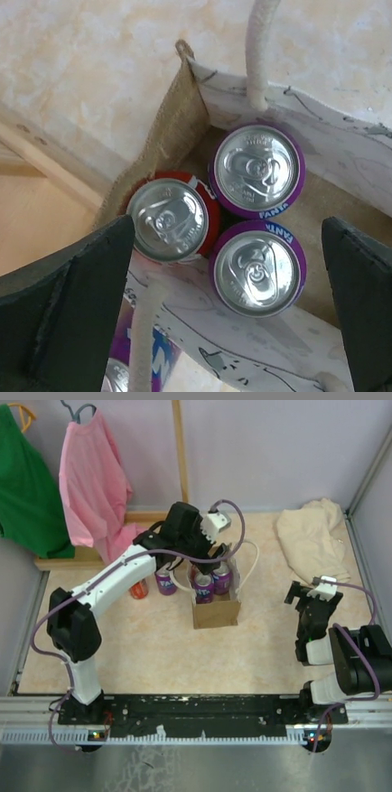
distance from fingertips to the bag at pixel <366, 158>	0.138 meters
